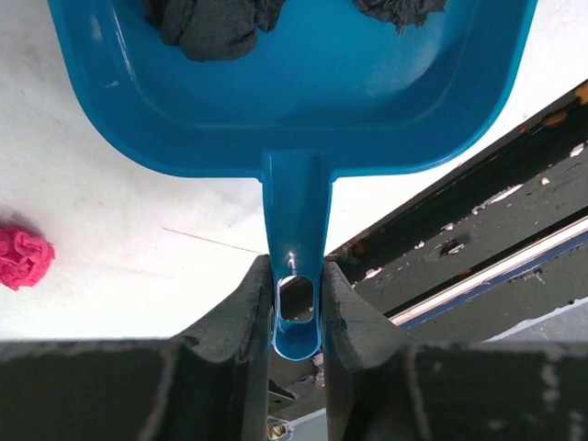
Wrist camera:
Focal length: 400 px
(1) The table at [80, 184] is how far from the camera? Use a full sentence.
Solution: The table at [80, 184] is at a depth of 16.9 centimetres.
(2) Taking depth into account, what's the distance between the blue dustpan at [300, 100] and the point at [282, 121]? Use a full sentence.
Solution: From the blue dustpan at [300, 100] to the point at [282, 121] it is 0.9 centimetres.
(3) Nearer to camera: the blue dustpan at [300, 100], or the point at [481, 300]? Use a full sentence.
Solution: Of the two, the blue dustpan at [300, 100] and the point at [481, 300], the one nearest the camera is the blue dustpan at [300, 100].
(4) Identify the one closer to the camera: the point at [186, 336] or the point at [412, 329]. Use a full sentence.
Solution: Looking at the point at [186, 336] and the point at [412, 329], what sits nearer the lens is the point at [186, 336].
